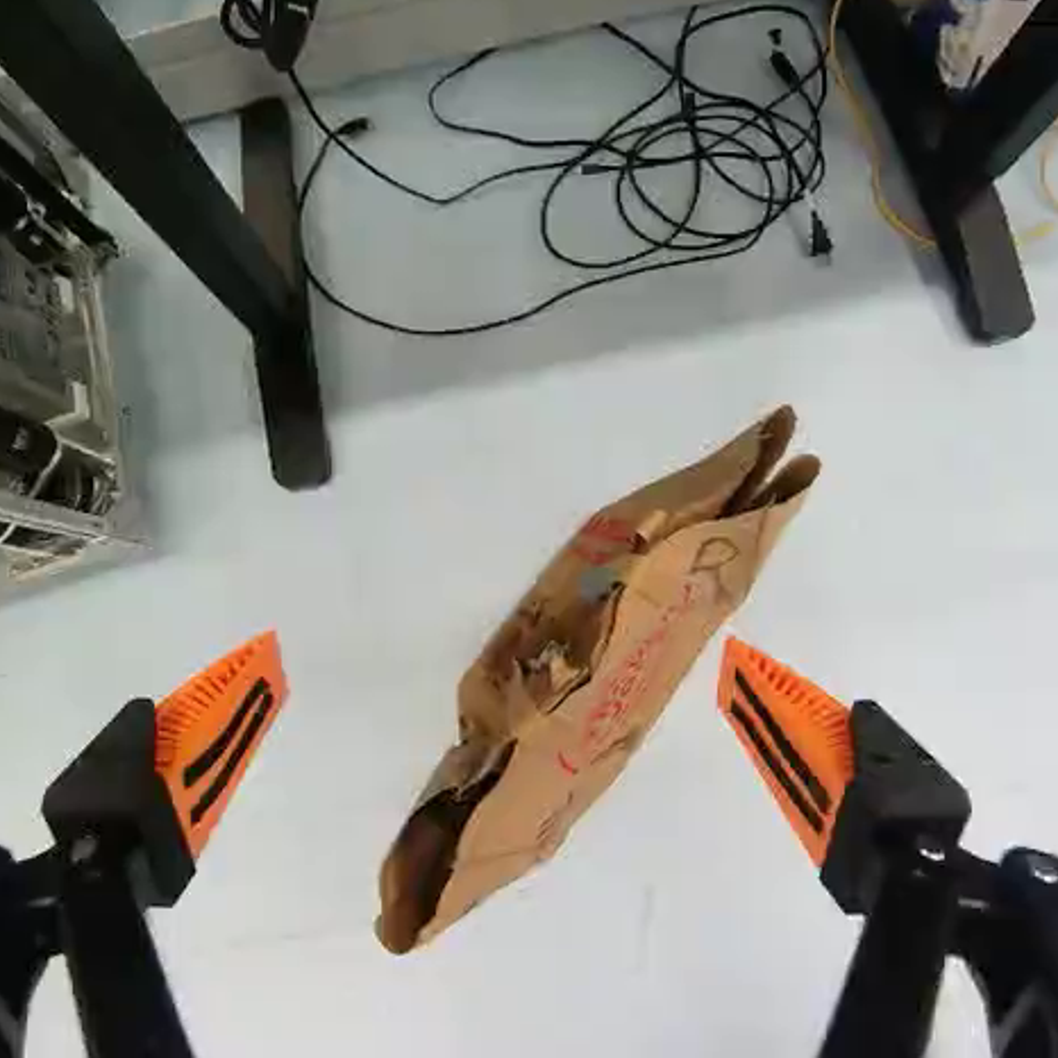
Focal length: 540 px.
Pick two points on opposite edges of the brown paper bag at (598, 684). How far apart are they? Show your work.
Real size ≈ 19.2 cm
Edges: (509, 618), (651, 724)
Size in pixels = √((651 − 509)² + (724 − 618)²) = 177 px
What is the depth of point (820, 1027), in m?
0.55
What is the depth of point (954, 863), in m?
0.10
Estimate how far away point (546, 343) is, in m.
0.71
